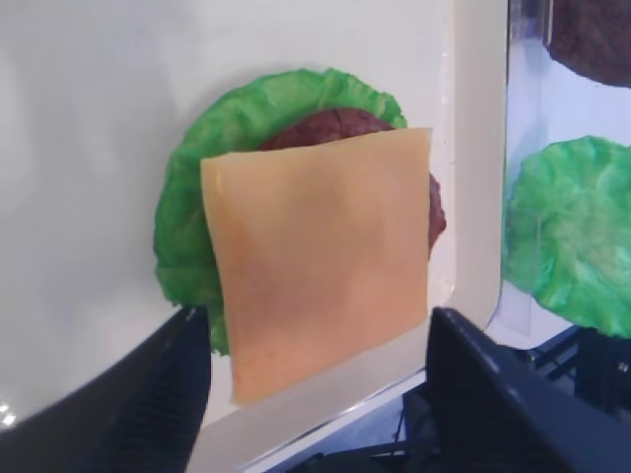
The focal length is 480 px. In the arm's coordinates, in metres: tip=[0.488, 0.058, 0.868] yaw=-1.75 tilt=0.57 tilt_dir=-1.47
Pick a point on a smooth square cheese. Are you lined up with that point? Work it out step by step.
Smooth square cheese: at (321, 256)
Going straight down, the gripper lands at: (260, 284)
Error right in the image ≈ 0.021 m
Error up in the image ≈ 0.005 m
Image right, in the arm's axes = (cos(yaw), sin(yaw)) = (cos(-1.75), sin(-1.75)) = (-0.178, -0.984)
Image up, in the arm's axes = (-sin(yaw), cos(yaw)) = (0.984, -0.178)
Move = error right × image right + error up × image up = 0.021 × (-0.178, -0.984) + 0.005 × (0.984, -0.178) = (0.001, -0.022) m
Goal = tip + move = (0.488, 0.058) + (0.001, -0.022) = (0.489, 0.036) m
Length of the move = √(0.001² + (-0.022)²) = 0.022 m
Lined up (within 0.02 m)? 0.022 ≥ 0.02, so no
